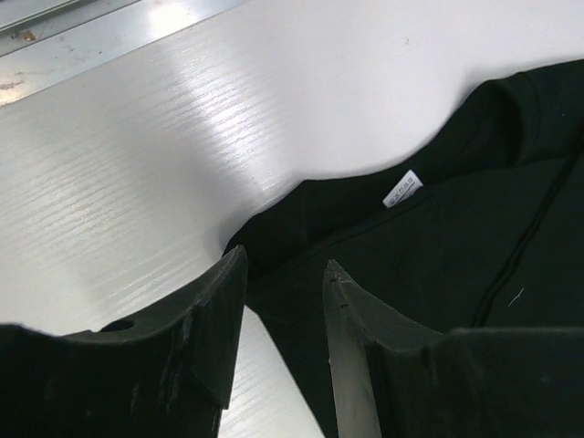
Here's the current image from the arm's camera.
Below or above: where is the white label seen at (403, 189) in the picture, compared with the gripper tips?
above
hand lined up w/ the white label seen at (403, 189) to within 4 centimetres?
no
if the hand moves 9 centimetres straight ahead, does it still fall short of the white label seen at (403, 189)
no
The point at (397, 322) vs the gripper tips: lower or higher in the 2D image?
lower
